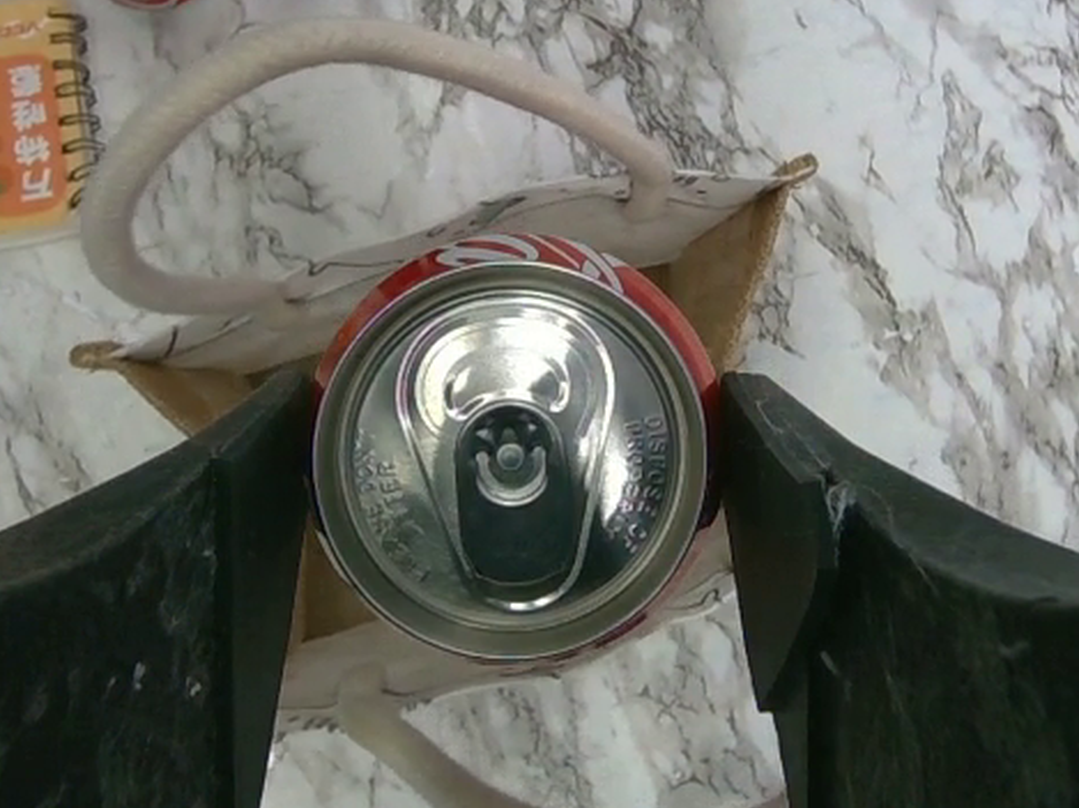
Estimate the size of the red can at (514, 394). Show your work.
Real span ≈ 5.9 cm
Endpoints: (509, 660), (518, 236)
Span in pixels = √((518 - 509)² + (660 - 236)²) = 424 px
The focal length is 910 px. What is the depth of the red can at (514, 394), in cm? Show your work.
Depth = focal length · real span / span in pixels = 910 · 5.9 / 424 = 12.7 cm
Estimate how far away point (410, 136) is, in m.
0.42
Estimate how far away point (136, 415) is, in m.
0.39
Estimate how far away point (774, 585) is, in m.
0.11
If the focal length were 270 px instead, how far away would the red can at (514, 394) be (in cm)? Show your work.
Depth = focal length · real span / span in pixels = 270 · 5.9 / 424 = 3.8 cm
